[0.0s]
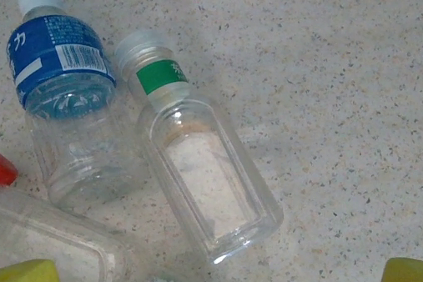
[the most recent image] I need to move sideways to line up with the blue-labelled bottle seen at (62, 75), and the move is ten centimetres left.
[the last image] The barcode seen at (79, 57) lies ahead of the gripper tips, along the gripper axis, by fifteen centimetres.
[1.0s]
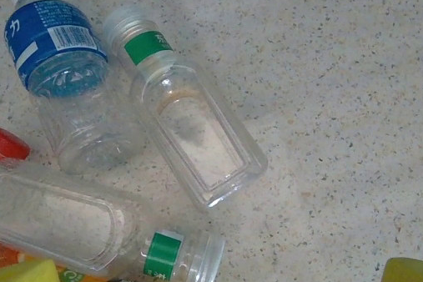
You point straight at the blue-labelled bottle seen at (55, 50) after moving eleven centimetres left and four centimetres up.
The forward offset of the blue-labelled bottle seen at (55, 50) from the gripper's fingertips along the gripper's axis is sixteen centimetres.
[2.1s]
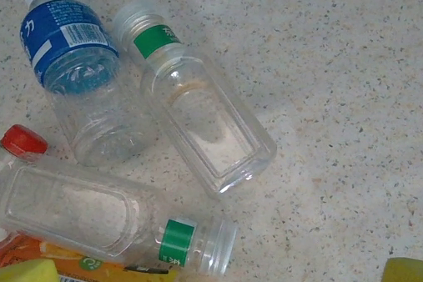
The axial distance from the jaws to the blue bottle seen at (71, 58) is seventeen centimetres.
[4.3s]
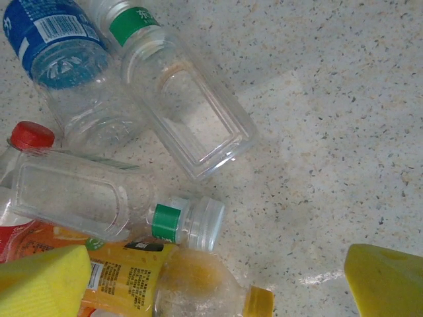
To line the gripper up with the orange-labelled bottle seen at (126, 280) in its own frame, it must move eight centimetres down.
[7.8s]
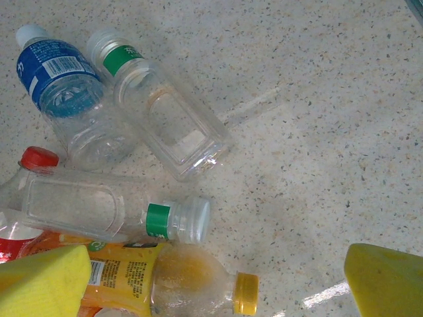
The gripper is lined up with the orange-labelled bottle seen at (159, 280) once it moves four centimetres left and ten centimetres down.
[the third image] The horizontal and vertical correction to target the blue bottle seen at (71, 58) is ten centimetres left and three centimetres up.
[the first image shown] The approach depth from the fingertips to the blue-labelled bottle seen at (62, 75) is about thirteen centimetres.
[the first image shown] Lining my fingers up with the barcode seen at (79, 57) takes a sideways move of nine centimetres left.
